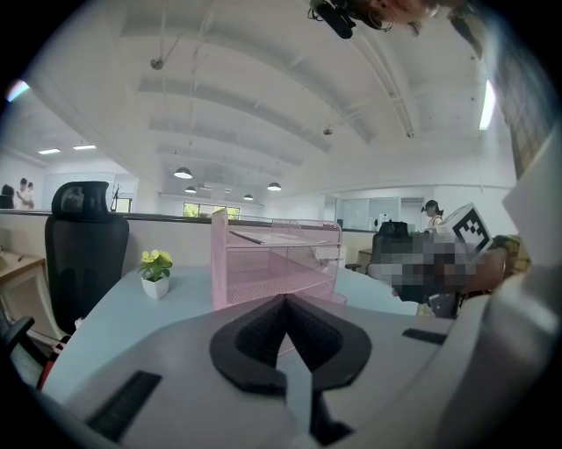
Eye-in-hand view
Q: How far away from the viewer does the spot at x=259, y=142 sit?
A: 369.8 centimeters
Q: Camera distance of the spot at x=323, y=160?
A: 392.4 centimeters
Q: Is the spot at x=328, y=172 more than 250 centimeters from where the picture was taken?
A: yes
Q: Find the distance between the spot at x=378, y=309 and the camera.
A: 35.0 centimeters
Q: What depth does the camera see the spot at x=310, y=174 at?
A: 435.3 centimeters
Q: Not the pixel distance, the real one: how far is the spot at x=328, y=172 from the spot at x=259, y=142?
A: 235.8 centimeters
